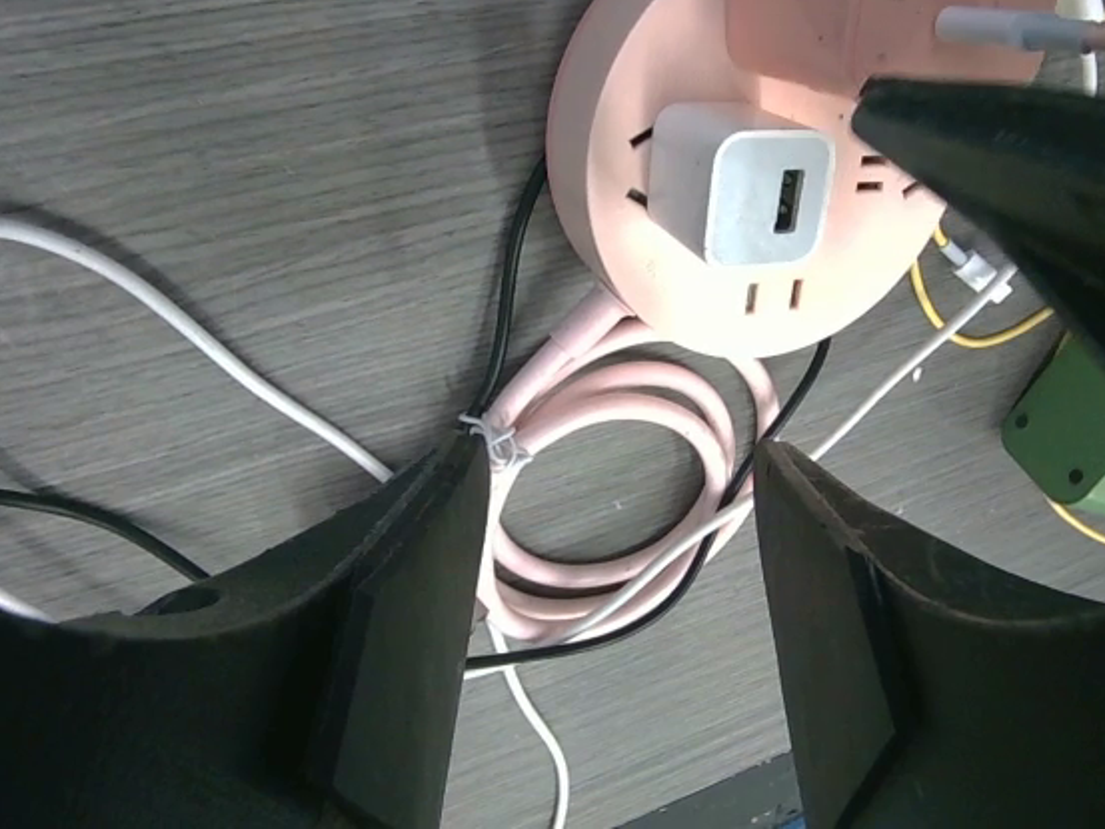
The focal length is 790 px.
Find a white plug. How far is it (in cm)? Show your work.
Location: (740, 174)
Opposite edges: (651, 178), (828, 192)
Span in the image = √((828 - 651)² + (192 - 178)²) = 178 px
True span ≈ 3.5 cm
Depth = focal length × true span / span in the image = 790 × 3.5 / 178 = 15.5 cm
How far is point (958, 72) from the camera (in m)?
0.130
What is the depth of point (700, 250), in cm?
14.8
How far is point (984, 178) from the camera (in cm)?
11.1
